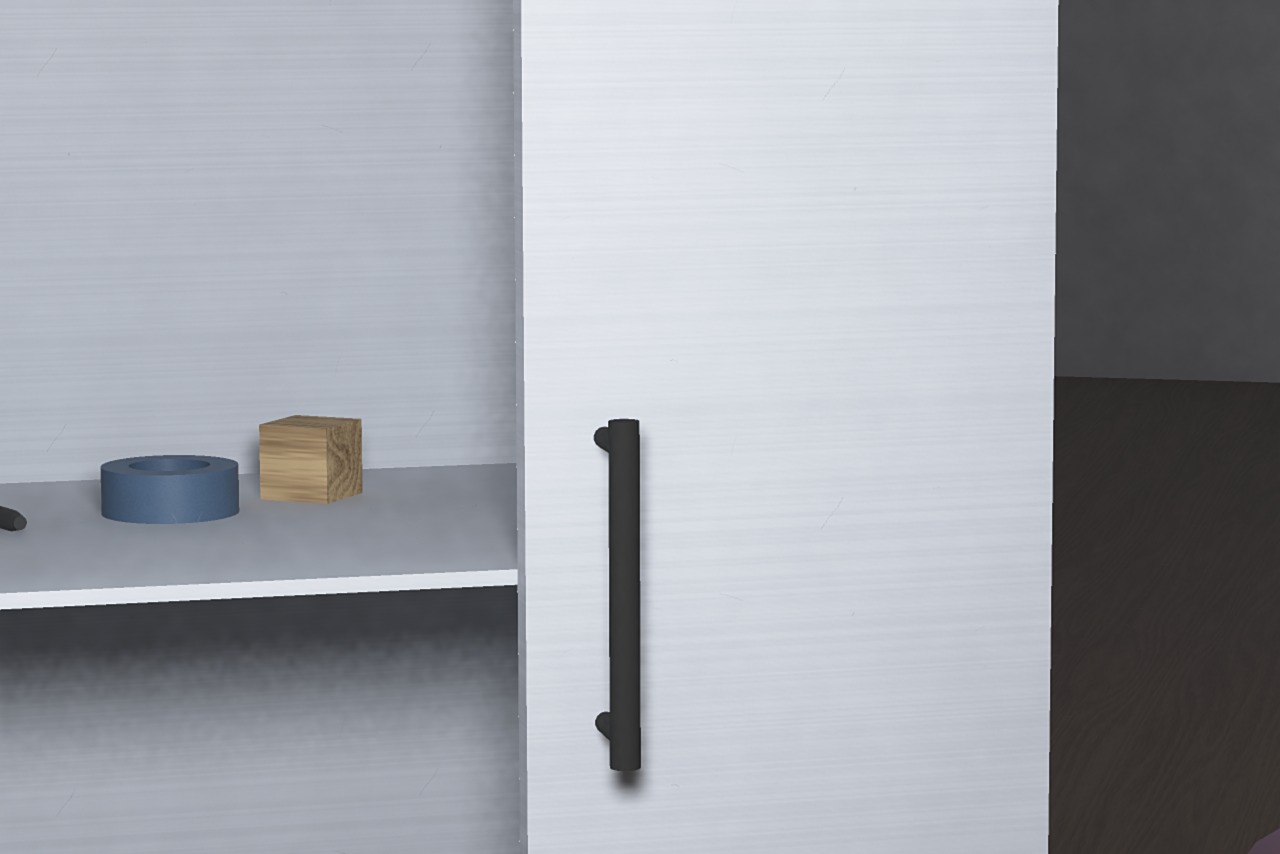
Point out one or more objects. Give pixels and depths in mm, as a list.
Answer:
- block [310, 459]: 1513 mm

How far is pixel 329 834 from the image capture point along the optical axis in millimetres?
1622

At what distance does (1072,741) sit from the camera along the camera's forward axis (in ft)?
8.026

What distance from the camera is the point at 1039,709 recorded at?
140.5cm

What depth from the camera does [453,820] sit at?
1634mm

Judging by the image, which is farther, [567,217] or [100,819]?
[100,819]

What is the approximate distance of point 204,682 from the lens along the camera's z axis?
5.249ft

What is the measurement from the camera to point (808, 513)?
1373 mm

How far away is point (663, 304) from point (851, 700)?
164 mm

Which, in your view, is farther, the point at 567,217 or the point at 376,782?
the point at 376,782

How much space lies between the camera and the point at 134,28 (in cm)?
155.6

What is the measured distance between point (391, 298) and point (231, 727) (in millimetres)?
194

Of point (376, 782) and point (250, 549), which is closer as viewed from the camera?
point (250, 549)

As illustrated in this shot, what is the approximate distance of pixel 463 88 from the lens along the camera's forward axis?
159.2 centimetres

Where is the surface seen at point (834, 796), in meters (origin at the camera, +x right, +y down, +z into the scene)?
(0.071, 0.136, 1.390)

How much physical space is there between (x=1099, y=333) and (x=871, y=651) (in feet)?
9.569

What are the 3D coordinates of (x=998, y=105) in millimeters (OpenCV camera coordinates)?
(130, -116, 1369)

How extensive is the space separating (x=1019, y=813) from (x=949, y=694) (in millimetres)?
54
